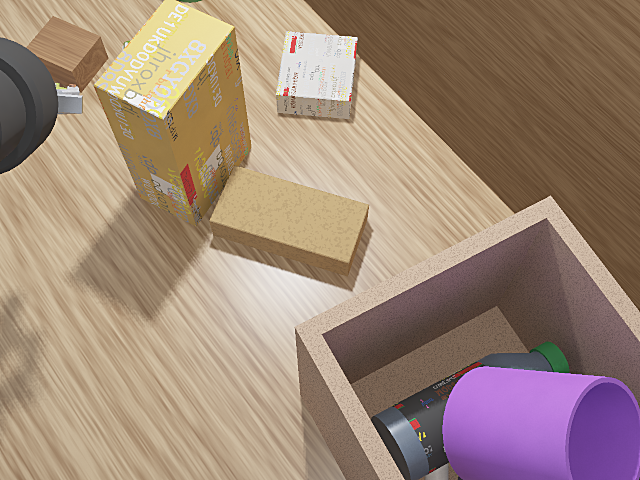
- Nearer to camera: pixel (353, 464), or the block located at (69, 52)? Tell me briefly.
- Pixel (353, 464) sits closer.
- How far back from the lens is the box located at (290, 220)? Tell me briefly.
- Its depth is about 69.5 centimetres.
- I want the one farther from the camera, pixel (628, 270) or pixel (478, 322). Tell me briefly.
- Pixel (628, 270) is further away.
